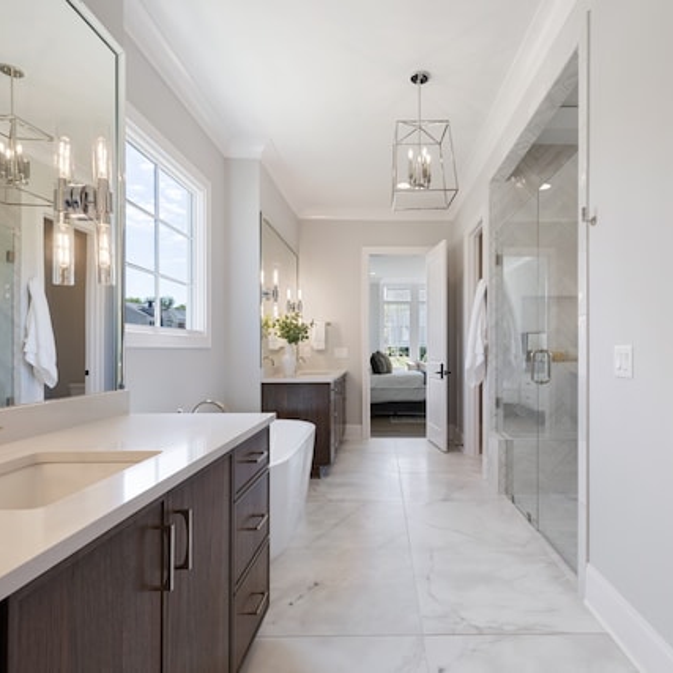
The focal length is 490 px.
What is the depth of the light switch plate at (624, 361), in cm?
176.3
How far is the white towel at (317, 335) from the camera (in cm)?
571.1
